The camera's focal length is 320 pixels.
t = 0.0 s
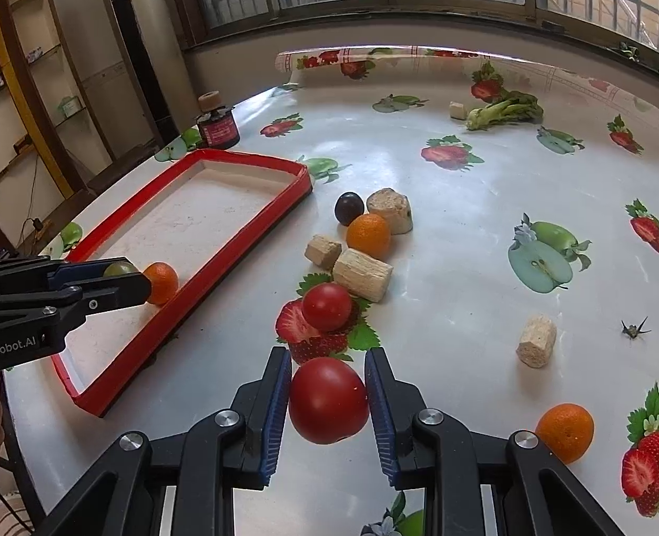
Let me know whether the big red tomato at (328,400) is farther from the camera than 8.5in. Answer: nope
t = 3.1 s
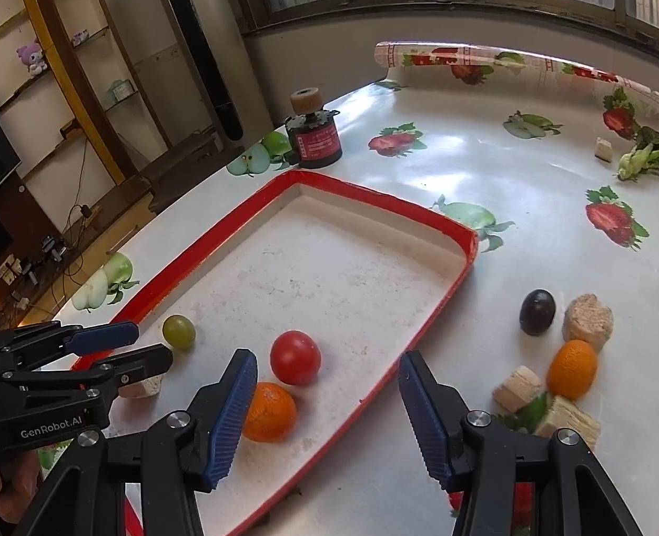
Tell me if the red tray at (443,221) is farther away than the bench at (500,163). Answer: nope
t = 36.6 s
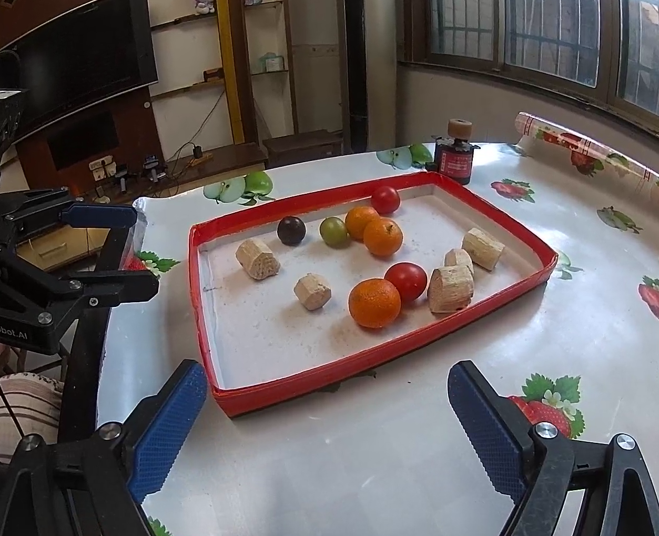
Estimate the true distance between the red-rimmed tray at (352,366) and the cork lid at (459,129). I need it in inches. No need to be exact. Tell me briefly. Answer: Straight line: 14in.
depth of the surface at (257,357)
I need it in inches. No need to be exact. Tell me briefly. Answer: About 8in.
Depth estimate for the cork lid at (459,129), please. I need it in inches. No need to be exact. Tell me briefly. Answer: Looks like 15in.
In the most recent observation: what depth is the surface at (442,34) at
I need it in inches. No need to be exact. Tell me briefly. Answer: Estimated at 66in.
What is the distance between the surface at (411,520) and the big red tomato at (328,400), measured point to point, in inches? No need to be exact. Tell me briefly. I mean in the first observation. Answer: About 4in apart.
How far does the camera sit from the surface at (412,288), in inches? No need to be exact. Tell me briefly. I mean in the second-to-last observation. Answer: The surface at (412,288) sits about 9in away.
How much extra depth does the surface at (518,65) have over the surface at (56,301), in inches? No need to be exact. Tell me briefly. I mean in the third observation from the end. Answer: Roughly 12in farther from the camera.
